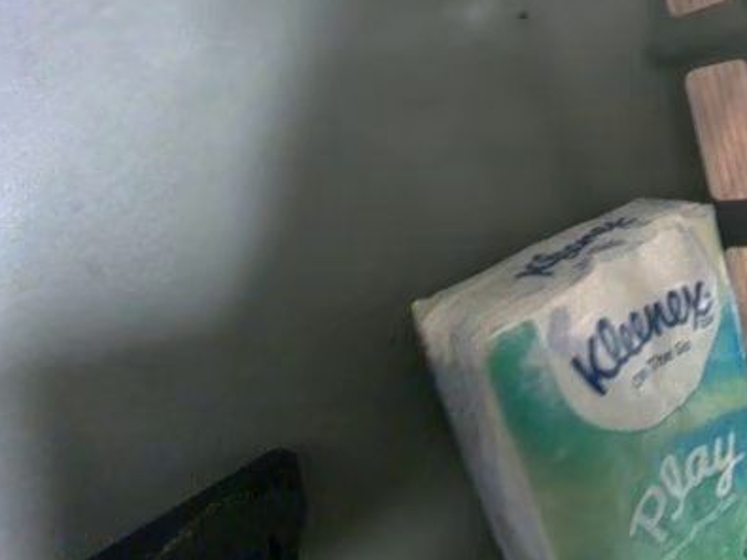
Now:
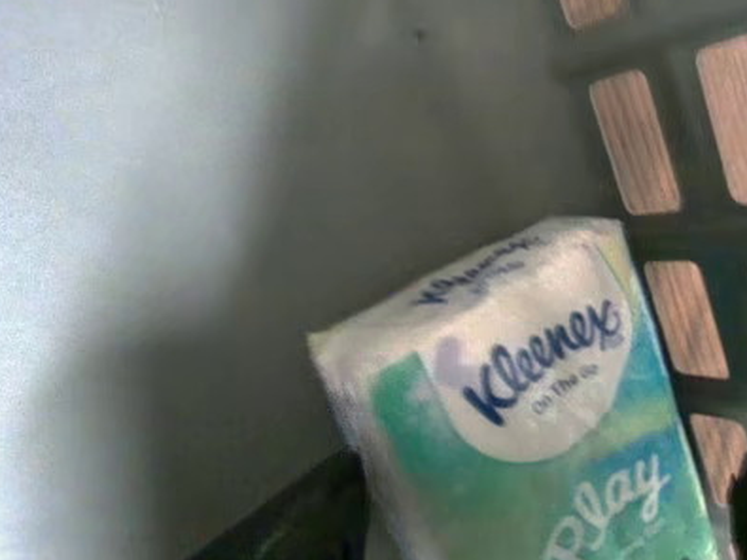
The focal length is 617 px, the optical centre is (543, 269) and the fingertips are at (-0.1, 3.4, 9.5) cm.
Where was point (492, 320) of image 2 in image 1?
[598, 294]
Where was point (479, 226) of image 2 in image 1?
[566, 206]
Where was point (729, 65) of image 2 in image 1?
out of view
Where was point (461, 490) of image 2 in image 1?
[563, 454]
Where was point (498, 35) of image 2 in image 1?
[599, 19]
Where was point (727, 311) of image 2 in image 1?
out of view
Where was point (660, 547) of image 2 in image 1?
[731, 522]
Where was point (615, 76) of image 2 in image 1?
[716, 65]
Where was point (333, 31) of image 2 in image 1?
[444, 10]
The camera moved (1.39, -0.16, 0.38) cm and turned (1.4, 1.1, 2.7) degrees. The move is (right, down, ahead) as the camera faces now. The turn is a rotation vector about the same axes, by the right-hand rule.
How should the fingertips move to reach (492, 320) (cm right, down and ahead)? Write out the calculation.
In image 1: (598, 294)
Lens distortion: small
Without the rotation = (598, 294) rotated by (-1.4, -1.1, -2.7) degrees = (588, 307)
Parallax in x = 588 - 492 = 96 px
Pixels from centre = 588 - 543 = 45 px
Depth = (focal length × move right - pixels from centre × move ahead) / parallax = (617 × 1.39 - 45 × 0.38) / 96 = (857.63 - 17.1) / 96 = 840.53 / 96 = 8.8 cm
Right of the camera = (x - centre x) × depth / focal length = (492 - 543) × 8.8 / 617 = -0.7 cm
Down from the camera = (y - centre y) × depth / focal length = (320 - 269) × 8.8 / 617 = 0.7 cm
Offset = (right, down, depth) - fingertips = (-0.7, 0.7, 8.8) - (-0.1, 3.4, 9.5) = (-0.6, -2.7, -0.7) cm
Between the fingers? no
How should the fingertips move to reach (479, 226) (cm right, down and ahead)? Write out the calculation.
In image 1: (566, 206)
Lens distortion: small
Without the rotation = (566, 206) rotated by (-1.4, -1.1, -2.7) degrees = (551, 220)
Parallax in x = 551 - 479 = 72 px
Pixels from centre = 551 - 543 = 8 px
Depth = (focal length × move right - pixels from centre × move ahead) / parallax = (617 × 1.39 - 8 × 0.38) / 72 = (857.63 - 3.04) / 72 = 854.59 / 72 = 11.9 cm
Right of the camera = (x - centre x) × depth / focal length = (479 - 543) × 11.9 / 617 = -1.2 cm
Down from the camera = (y - centre y) × depth / focal length = (226 - 269) × 11.9 / 617 = -0.8 cm
Offset = (right, down, depth) - fingertips = (-1.2, -0.8, 11.9) - (-0.1, 3.4, 9.5) = (-1.1, -4.2, 2.4) cm
Between the fingers? no
